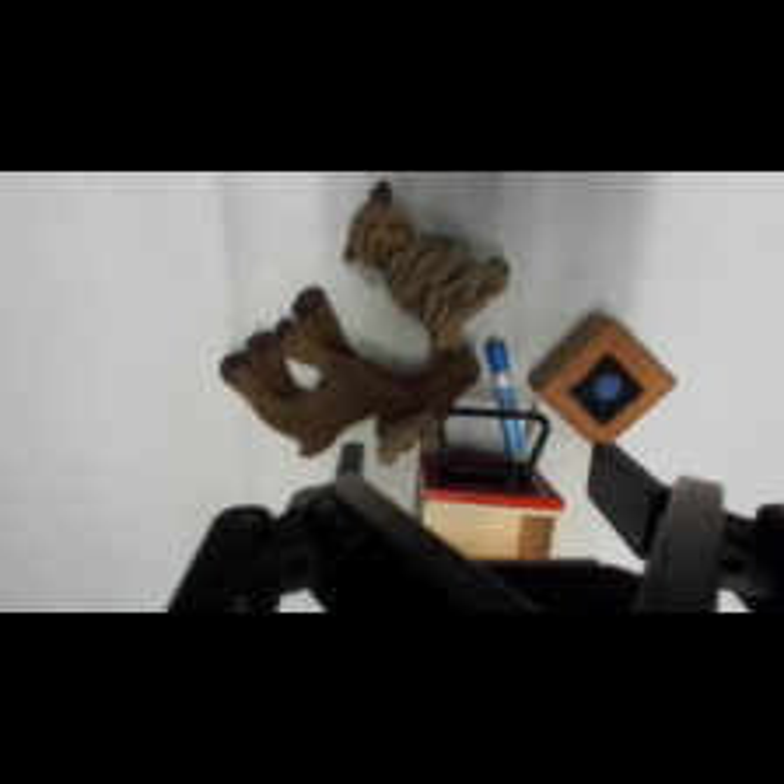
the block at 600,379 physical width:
95 millimeters.
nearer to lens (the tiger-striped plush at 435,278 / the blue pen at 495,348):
The tiger-striped plush.
